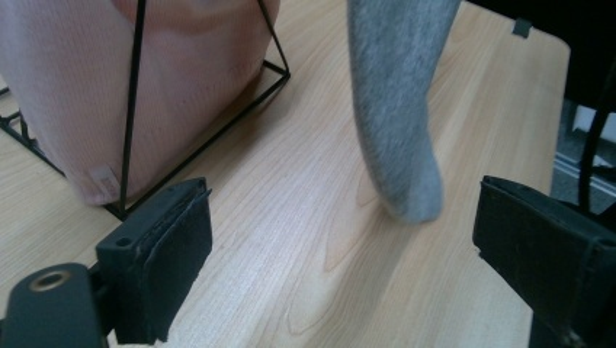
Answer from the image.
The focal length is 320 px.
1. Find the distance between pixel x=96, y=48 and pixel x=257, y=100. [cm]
15.5 cm
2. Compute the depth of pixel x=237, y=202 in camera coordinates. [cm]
22.2 cm
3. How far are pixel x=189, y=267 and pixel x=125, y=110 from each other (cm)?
11.8 cm
